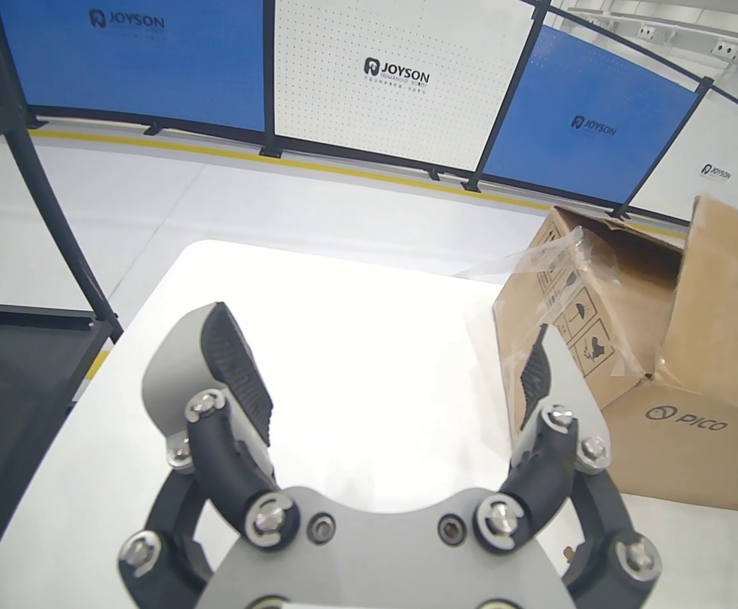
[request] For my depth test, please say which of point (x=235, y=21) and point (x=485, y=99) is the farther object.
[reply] Point (x=485, y=99).
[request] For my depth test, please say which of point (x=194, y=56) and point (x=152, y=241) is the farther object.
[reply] Point (x=194, y=56).
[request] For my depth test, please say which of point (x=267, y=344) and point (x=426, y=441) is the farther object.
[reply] Point (x=267, y=344).
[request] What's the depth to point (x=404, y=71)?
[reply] About 185 centimetres.
